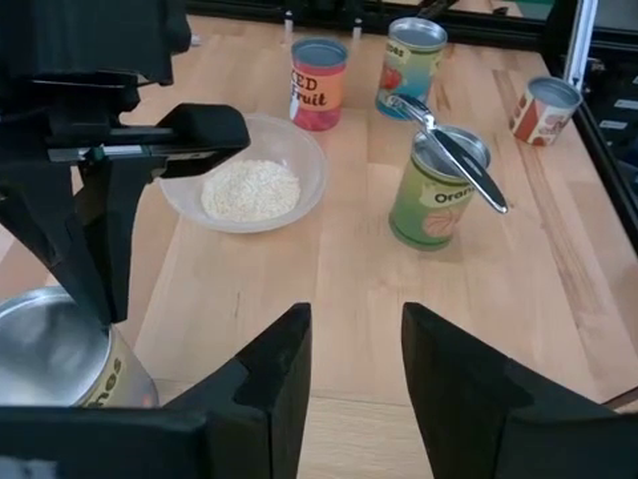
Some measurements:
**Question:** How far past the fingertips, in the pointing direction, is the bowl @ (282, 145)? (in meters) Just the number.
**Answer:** 0.368

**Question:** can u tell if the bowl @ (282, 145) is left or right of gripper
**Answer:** left

